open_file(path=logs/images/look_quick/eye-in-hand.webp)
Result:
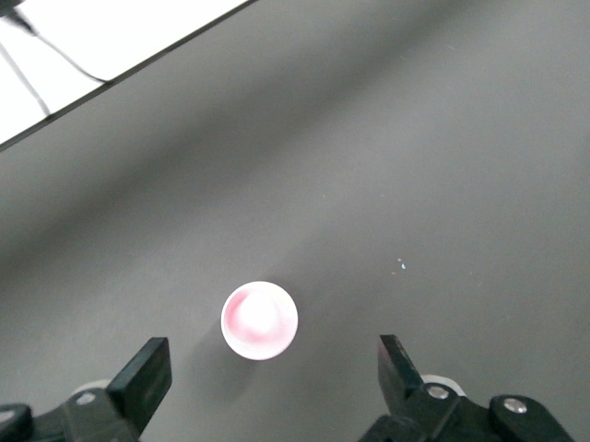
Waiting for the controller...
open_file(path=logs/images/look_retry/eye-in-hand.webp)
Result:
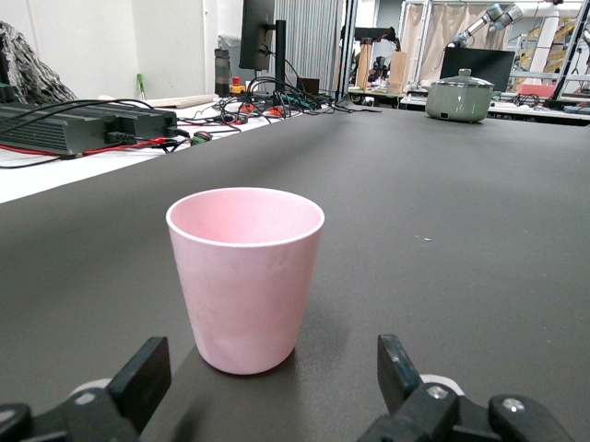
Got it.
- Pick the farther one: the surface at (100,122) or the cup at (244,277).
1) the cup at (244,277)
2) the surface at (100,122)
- 2
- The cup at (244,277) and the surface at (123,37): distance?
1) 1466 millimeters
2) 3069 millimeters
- 2
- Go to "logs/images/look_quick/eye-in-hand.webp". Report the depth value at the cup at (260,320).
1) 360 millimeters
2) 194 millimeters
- 1
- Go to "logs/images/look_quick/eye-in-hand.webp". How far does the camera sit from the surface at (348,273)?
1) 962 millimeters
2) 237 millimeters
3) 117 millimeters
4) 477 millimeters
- 4
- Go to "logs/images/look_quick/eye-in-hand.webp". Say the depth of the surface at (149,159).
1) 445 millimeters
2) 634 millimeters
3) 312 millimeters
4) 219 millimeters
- 1
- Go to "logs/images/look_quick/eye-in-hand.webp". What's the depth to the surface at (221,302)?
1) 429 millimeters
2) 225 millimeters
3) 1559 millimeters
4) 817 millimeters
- 1
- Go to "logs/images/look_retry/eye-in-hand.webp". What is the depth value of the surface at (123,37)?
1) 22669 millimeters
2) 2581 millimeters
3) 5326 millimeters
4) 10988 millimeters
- 2
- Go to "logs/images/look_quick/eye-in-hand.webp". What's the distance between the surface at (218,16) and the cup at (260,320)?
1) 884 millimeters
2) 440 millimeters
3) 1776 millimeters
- 2
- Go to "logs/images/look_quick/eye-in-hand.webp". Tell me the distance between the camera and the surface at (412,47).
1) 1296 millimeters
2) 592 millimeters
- 2
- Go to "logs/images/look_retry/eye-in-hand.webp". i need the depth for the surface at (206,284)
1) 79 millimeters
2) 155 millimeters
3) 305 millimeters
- 2
